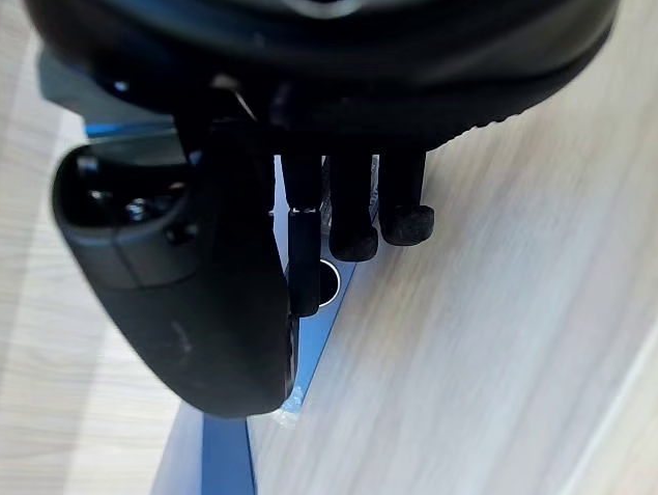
farther-by the spot at <456, 207> vs the spot at <591, 315> (millimeters) ... 32
the spot at <349, 463> distance to camera (millimeters) ... 113
depth of the spot at <90, 239> (millimeters) ... 42
the spot at <30, 208> or the spot at <577, 126> farther away ... spot at <30, 208>
